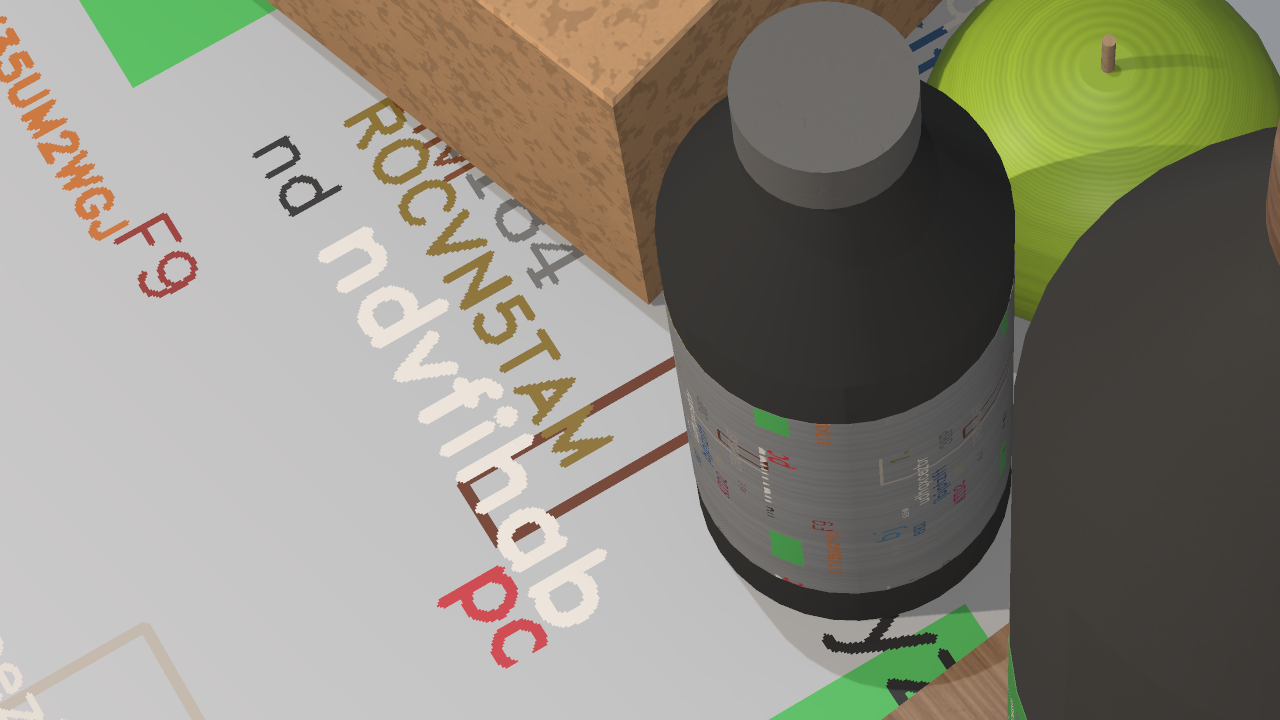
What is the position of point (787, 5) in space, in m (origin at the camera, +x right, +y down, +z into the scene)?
(0.027, -0.065, 0.765)

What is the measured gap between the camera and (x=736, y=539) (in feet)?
2.510

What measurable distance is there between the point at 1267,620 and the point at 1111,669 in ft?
0.100

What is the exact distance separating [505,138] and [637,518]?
77mm

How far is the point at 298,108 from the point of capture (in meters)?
0.832

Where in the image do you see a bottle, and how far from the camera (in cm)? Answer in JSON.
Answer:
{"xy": [842, 318], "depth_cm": 66.8}

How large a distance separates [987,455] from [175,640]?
0.533 feet

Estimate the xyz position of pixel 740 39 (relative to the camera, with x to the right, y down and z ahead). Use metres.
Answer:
(0.018, -0.059, 0.757)

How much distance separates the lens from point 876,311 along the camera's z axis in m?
0.668

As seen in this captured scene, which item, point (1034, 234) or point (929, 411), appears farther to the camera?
point (1034, 234)

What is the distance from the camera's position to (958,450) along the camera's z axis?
2.364ft

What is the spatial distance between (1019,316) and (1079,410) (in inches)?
10.06

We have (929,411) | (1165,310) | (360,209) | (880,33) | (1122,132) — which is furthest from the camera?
(360,209)

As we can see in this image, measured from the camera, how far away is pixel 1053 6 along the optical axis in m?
0.758

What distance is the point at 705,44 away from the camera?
2.445ft

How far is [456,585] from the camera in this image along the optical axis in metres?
0.788

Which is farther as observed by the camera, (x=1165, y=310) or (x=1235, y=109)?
(x=1235, y=109)

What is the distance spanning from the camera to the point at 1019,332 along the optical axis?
800mm
